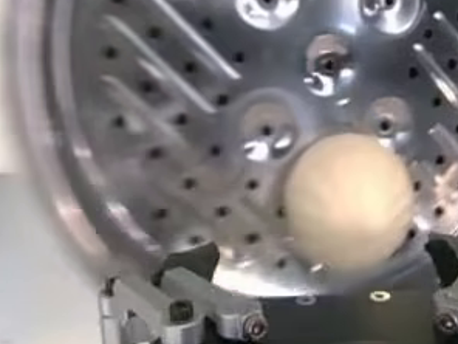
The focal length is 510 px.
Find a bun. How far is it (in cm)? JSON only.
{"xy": [348, 200], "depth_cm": 27.0}
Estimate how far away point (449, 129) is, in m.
0.325
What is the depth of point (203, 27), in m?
0.270
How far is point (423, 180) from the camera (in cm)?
32.6
